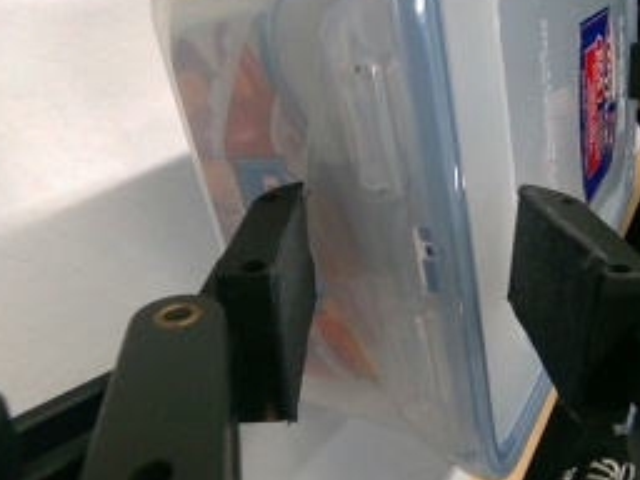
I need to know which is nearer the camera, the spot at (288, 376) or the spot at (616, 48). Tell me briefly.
It's the spot at (288, 376).
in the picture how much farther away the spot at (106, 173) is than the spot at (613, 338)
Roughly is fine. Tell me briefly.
8 cm.
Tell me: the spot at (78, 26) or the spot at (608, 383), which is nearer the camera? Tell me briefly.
The spot at (608, 383), it seems.
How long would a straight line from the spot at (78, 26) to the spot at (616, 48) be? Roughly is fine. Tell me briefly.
The distance is about 20 cm.
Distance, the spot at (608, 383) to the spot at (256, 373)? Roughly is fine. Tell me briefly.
Looks like 6 cm.
